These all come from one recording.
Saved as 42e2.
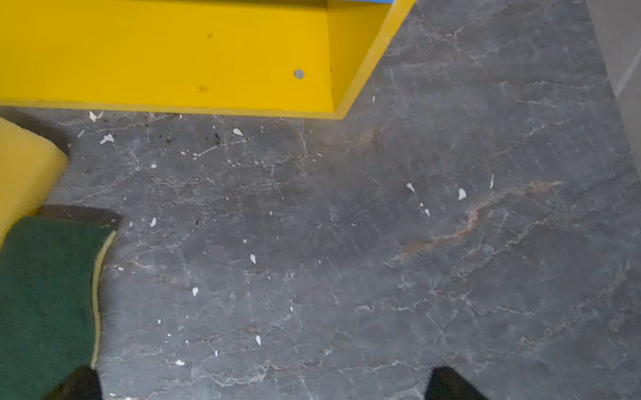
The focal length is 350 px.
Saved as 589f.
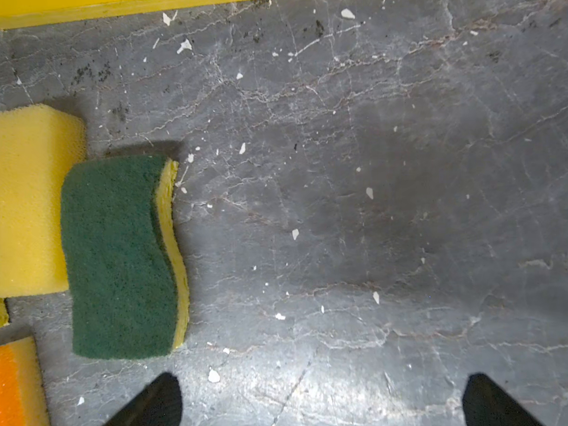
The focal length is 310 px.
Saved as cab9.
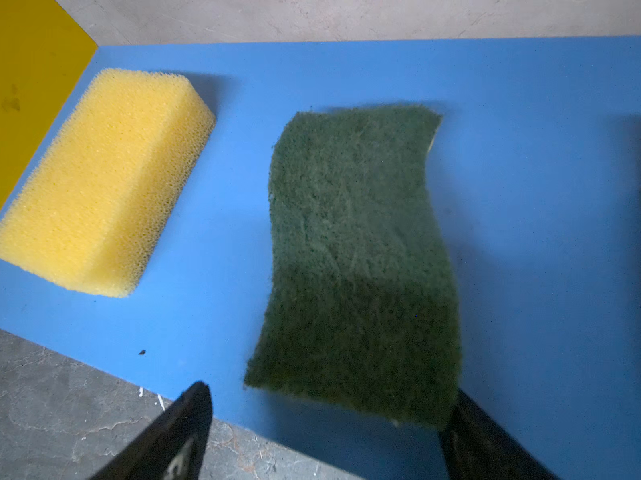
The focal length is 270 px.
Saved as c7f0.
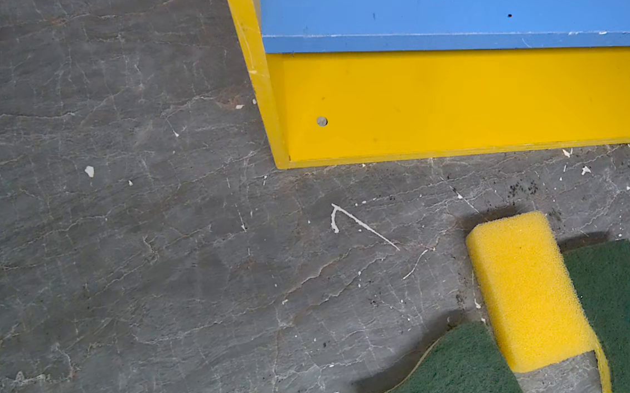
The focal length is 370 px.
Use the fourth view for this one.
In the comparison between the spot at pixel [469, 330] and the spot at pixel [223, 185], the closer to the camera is the spot at pixel [469, 330].
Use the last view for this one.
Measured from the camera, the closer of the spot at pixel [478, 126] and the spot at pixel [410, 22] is the spot at pixel [410, 22].
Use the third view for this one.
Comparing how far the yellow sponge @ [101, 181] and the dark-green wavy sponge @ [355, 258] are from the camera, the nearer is the dark-green wavy sponge.
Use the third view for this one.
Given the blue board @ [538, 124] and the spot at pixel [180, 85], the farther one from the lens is the spot at pixel [180, 85].
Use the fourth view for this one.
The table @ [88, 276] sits 32 cm from the camera.
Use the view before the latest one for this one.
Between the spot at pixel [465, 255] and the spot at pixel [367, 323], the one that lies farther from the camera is the spot at pixel [465, 255].
